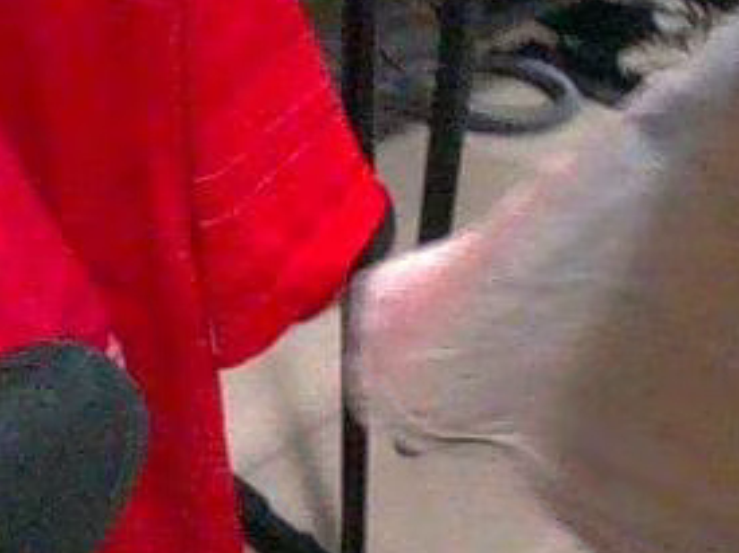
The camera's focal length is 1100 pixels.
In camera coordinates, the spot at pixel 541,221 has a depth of 34.9cm.
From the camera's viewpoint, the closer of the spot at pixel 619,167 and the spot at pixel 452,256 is the spot at pixel 619,167.
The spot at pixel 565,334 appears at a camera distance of 36.0cm.
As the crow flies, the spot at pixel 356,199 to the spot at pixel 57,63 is 11.3cm.
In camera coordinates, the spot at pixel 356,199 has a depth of 39.9cm.
